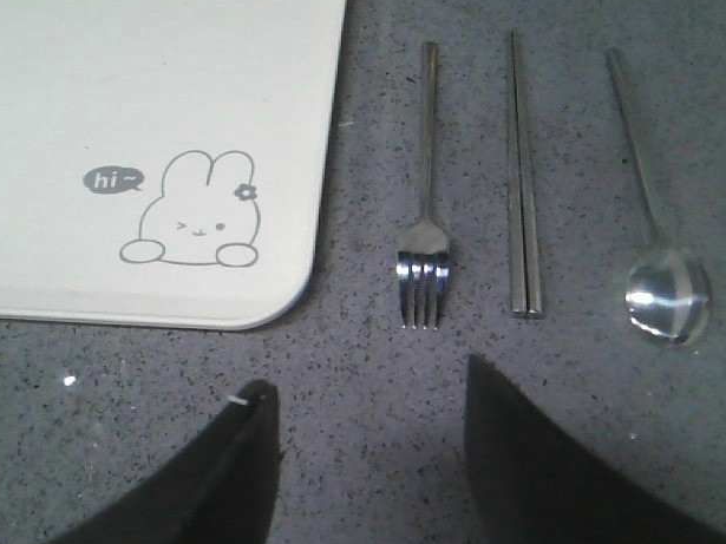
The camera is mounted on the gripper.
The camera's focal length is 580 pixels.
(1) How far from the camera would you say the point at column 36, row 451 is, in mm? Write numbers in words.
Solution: Two hundred forty-four millimetres
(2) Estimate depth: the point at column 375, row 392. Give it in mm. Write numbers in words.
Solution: Two hundred fifty millimetres
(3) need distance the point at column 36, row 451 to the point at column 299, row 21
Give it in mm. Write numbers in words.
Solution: Two hundred seventy-five millimetres
